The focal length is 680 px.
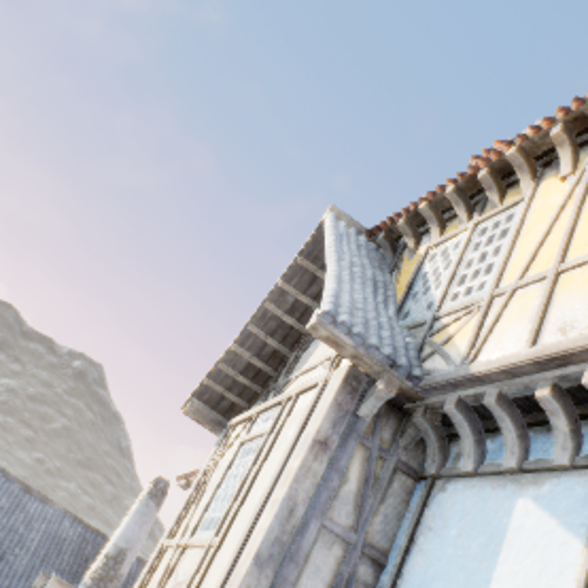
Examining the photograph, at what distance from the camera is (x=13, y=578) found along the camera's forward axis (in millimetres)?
19176

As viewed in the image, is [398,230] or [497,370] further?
[398,230]

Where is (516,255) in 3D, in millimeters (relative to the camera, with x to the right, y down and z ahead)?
(2181, -370, 6859)

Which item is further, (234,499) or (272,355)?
(272,355)

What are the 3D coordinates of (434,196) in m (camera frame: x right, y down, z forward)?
(1.75, -1.23, 8.73)

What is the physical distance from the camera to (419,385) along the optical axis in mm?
6665

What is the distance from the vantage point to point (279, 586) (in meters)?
5.88

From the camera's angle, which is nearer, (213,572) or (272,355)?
(213,572)

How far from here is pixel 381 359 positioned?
21.7 ft

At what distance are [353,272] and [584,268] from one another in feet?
10.3

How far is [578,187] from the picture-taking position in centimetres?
673

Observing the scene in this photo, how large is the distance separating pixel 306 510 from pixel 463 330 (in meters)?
2.30

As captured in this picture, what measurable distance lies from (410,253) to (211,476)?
4.04 m

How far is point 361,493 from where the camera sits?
654 cm

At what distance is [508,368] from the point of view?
570 cm

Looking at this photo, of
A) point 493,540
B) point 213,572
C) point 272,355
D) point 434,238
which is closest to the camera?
point 493,540

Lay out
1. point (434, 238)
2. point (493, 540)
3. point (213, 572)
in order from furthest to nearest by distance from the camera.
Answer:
point (434, 238)
point (213, 572)
point (493, 540)

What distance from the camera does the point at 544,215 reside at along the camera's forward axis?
22.7 ft

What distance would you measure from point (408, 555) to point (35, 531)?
17940mm

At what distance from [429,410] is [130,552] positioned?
52.0ft

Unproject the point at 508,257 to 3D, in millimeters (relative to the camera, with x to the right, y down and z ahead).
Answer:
(2125, -354, 6942)

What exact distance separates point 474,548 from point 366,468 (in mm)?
1348

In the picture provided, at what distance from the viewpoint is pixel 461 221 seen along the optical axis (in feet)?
27.6
